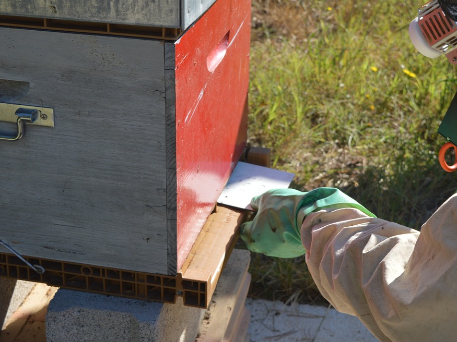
Q1. Please give distance of the green rubber glove at (288, 218) from the white inspection board at (252, 184). In feet, please.
A1. 0.4ft

Q2. Please give distance of the metal handle at (19, 113) from the surface at (207, 252). In feet, please.
A2. 1.0ft

Q3. Please give distance of the surface at (97, 89) from the surface at (140, 307). In feet, please.
A3. 1.0ft

